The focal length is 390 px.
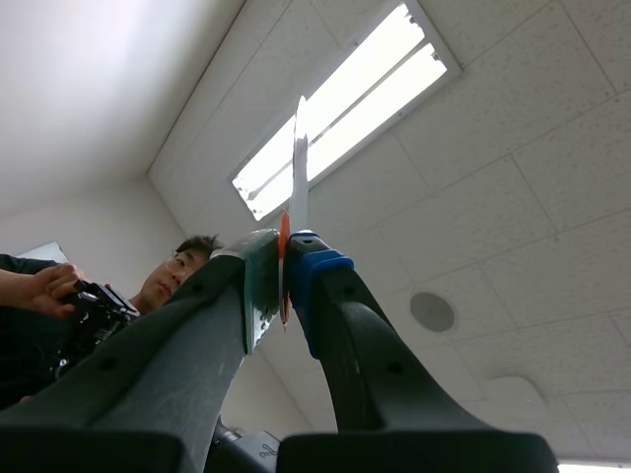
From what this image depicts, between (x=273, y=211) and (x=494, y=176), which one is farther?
(x=273, y=211)

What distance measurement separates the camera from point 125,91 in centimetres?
152.5

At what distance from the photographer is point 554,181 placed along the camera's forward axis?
3.710 feet

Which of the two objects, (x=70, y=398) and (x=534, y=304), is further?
(x=534, y=304)

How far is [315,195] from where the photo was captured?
1664 millimetres

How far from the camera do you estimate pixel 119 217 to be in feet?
7.125

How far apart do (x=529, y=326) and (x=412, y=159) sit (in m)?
0.733

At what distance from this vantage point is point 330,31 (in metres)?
1.298

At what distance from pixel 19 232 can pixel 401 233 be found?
1.849 meters

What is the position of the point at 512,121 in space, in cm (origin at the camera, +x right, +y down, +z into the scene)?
(56.0, -33.1, 112.4)

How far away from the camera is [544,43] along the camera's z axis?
1.002 m

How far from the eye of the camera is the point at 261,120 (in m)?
1.630

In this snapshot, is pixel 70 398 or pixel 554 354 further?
pixel 554 354

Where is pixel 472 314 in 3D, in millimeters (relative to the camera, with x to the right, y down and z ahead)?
(582, 310, 1480)

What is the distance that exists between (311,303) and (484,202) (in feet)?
4.246

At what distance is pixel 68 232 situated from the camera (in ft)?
6.590

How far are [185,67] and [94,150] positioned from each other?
60.3cm
